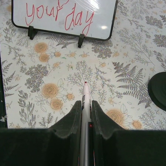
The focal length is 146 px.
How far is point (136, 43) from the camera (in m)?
0.460
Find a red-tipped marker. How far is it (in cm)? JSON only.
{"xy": [85, 92], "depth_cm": 16.8}
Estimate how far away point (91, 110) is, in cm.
14.0
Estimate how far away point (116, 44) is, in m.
0.452
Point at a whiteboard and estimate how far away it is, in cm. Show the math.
Position in the image: (105, 17)
Edges: (11, 21), (113, 21)
Apparent size = 113 - 11 = 102 px
Physical size ≈ 30.1 cm
Distance = focal length · physical size / apparent size = 146 · 30.1 / 102 = 43.1 cm
